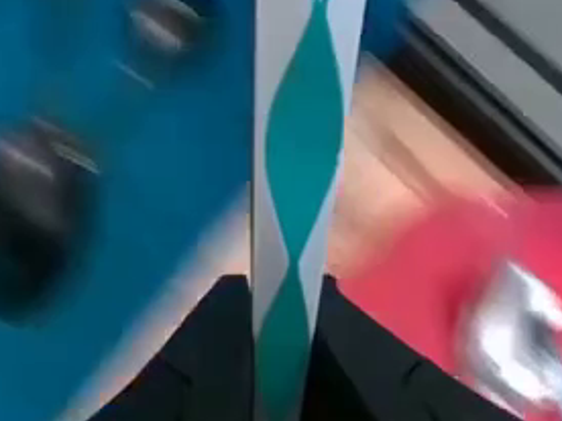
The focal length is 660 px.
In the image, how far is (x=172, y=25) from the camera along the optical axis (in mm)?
280

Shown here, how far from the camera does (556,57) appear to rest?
1.861m

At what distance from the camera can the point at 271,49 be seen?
64mm

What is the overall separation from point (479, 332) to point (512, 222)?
56 millimetres

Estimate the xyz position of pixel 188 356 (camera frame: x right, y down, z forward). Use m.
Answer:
(-0.011, 0.017, 0.075)

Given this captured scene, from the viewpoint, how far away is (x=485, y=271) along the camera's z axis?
30.5 centimetres

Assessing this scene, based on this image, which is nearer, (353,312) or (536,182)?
(353,312)

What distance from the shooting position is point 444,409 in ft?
0.227

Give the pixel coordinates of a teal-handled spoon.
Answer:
[318,129]

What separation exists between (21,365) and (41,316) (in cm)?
1.7

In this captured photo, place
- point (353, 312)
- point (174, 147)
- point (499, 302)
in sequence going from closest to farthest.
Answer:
point (353, 312), point (174, 147), point (499, 302)

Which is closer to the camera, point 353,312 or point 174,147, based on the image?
point 353,312

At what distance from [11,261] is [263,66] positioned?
172 millimetres

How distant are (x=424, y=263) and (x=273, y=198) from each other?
0.228 m

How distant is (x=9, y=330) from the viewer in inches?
8.20

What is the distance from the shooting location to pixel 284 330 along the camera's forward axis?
7.9 centimetres

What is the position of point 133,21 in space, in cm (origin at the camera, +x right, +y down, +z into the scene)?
(-6.3, -8.0, 27.3)

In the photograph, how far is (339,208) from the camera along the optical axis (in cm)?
29.3
